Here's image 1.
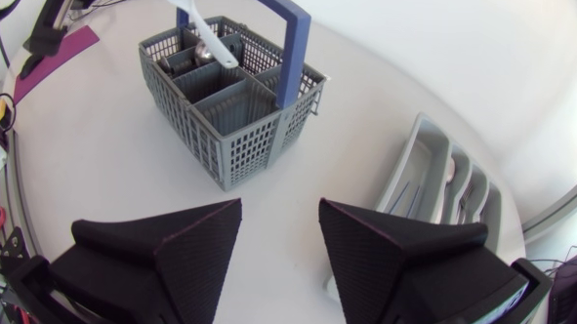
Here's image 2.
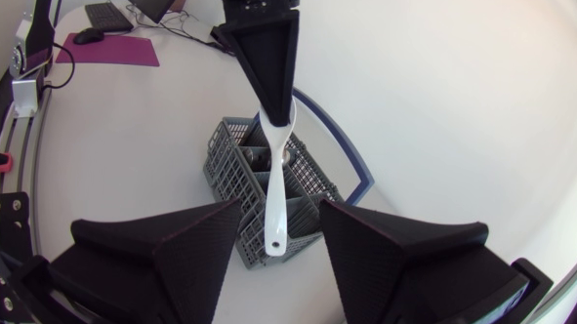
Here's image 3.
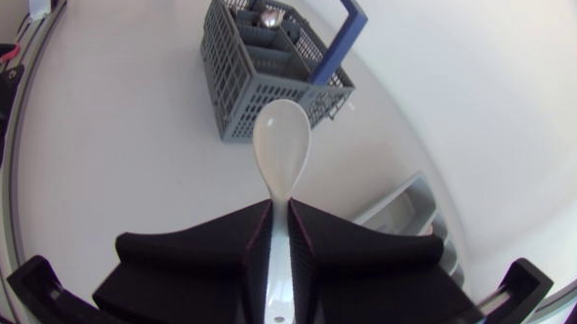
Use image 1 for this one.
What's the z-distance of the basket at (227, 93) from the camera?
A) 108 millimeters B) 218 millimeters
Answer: B
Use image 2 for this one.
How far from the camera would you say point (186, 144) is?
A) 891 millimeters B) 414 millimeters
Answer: B
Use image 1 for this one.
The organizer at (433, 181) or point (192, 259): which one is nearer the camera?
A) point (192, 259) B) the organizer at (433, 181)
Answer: A
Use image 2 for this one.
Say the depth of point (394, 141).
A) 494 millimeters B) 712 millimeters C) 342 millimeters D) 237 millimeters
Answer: B
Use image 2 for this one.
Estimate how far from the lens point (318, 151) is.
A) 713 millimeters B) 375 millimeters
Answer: A
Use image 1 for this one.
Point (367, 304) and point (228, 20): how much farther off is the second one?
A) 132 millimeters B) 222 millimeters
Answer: B
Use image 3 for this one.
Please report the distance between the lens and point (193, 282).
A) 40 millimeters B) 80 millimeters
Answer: A
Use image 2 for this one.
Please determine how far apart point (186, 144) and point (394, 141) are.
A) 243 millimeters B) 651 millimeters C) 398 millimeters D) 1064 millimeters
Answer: B
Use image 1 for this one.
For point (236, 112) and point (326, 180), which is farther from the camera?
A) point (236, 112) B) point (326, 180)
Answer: B
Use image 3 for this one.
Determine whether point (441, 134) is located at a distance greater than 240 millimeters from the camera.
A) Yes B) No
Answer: A
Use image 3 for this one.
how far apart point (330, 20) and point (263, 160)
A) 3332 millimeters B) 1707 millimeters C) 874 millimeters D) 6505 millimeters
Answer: C
